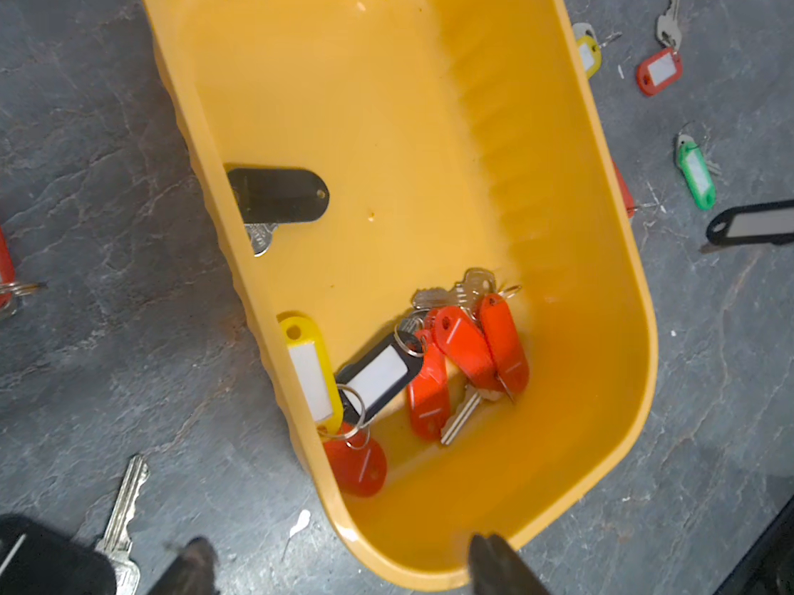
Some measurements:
Approaching the red-tagged key near (x=497, y=321) to sweep it apart from the yellow tag near (x=302, y=336): come at it from the right or left, in camera terms?

Left

If a sheet slid horizontally across the camera's lens and covered the red-tagged key near (x=497, y=321) before the yellow tag near (x=302, y=336), which side did it come in from, right or left?

Right

